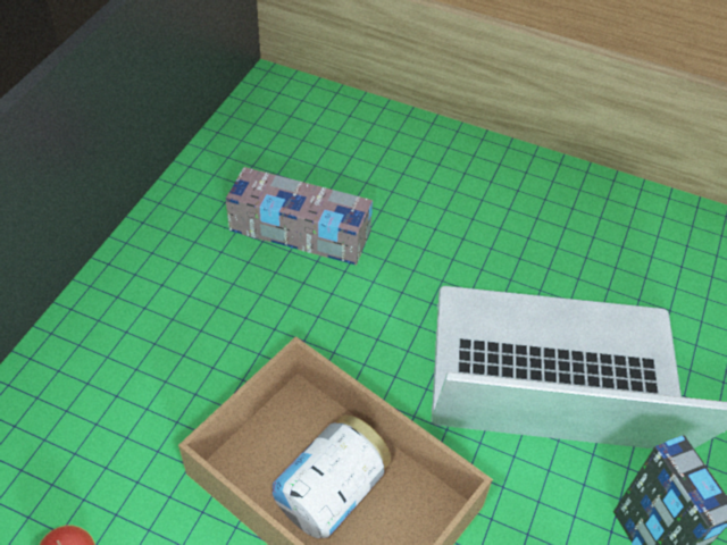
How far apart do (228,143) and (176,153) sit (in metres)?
0.087

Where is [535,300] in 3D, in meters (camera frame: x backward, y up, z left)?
(-1.216, -0.039, -0.244)

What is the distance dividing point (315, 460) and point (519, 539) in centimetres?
26.2

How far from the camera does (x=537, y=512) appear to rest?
3.376ft

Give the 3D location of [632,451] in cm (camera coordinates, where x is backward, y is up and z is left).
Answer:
(-108.5, -22.6, -34.0)

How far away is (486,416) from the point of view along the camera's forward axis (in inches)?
40.53

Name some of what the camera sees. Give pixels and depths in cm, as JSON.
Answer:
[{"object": "box", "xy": [299, 215], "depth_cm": 122.0}, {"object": "laptop", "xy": [563, 358], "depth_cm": 115.5}, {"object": "jar", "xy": [332, 476], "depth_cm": 95.4}]

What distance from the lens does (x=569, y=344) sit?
1.170 m

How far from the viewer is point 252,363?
1146 millimetres

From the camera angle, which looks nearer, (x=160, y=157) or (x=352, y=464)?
(x=352, y=464)

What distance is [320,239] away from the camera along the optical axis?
1238 mm

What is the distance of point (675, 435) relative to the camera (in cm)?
101.6

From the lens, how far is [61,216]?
1.146 meters

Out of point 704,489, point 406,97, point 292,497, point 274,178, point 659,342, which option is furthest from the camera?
point 406,97

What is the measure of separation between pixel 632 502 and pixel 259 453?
44.5 cm

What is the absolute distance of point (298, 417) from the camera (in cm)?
109.5

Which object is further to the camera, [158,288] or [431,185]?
[431,185]

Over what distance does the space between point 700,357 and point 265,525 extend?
0.638 m
